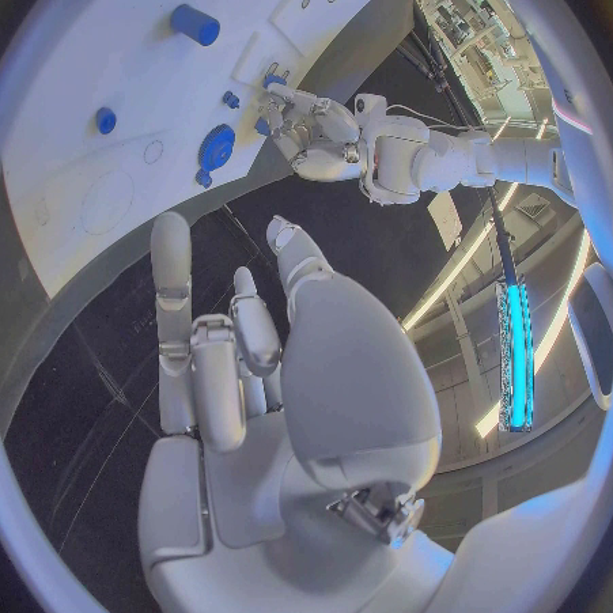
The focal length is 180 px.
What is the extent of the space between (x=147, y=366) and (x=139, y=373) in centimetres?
3.9

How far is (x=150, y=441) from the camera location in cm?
43.3

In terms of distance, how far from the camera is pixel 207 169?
20.4 cm

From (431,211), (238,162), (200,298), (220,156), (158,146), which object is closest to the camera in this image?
(158,146)

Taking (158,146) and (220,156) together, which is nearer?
(158,146)

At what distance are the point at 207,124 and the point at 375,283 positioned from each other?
1090mm

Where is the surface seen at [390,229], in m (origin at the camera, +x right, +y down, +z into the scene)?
(0.498, -0.361, 0.975)

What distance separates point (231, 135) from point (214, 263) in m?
0.683

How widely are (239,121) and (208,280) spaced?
660 millimetres

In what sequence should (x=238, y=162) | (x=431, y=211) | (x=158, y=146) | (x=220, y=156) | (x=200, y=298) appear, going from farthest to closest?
(x=431, y=211), (x=200, y=298), (x=238, y=162), (x=220, y=156), (x=158, y=146)

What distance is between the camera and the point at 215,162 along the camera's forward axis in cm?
20.4

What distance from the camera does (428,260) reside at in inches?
41.28

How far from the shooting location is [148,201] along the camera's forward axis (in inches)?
6.36

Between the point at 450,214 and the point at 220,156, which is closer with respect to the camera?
the point at 220,156

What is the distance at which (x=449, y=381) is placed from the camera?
2211mm

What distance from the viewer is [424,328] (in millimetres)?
2638

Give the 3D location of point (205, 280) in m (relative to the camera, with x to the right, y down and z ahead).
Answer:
(-0.452, -0.092, 0.745)

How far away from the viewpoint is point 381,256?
103.6cm

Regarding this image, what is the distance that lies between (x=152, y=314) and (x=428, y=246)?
1505 mm

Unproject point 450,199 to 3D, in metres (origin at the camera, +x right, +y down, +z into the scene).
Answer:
(0.948, -0.553, 0.903)

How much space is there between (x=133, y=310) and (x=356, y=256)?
111.4 cm

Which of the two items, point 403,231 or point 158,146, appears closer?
point 158,146

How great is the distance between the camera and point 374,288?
3.620ft
